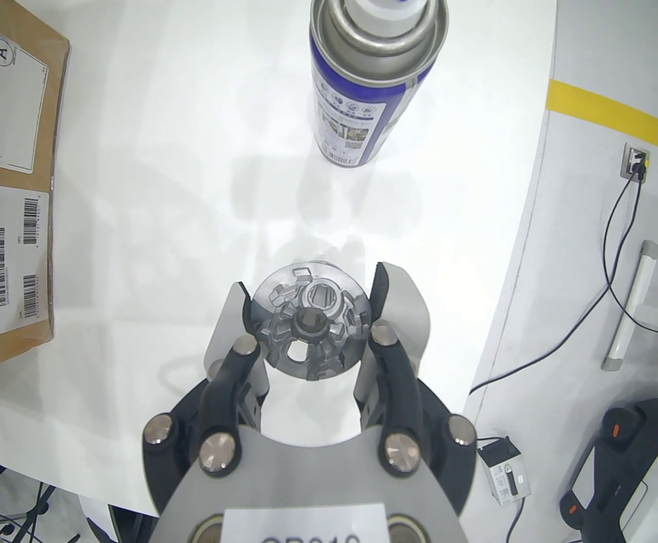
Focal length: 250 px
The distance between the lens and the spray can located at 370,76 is 7 cm.
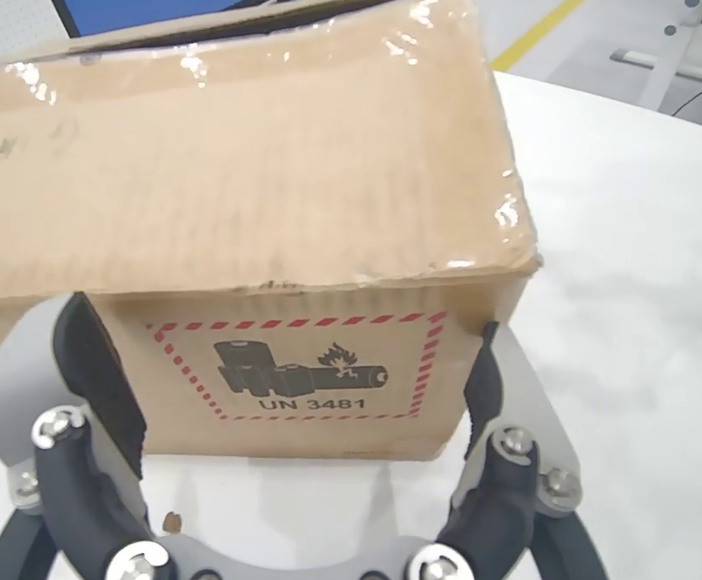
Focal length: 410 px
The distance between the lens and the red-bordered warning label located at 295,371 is 14 cm.
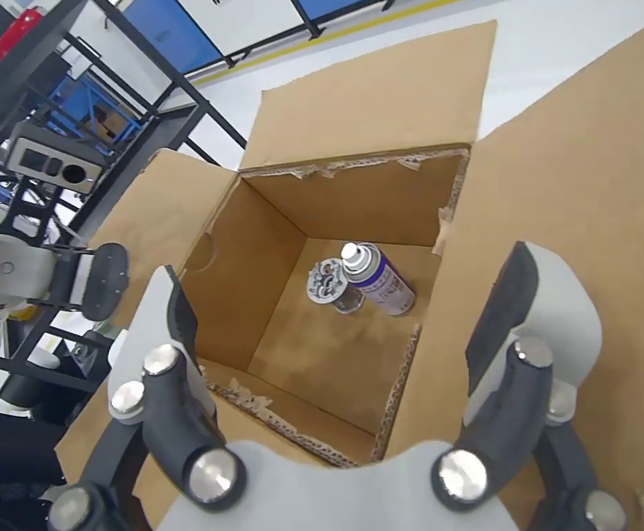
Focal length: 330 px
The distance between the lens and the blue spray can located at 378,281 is 32 cm.
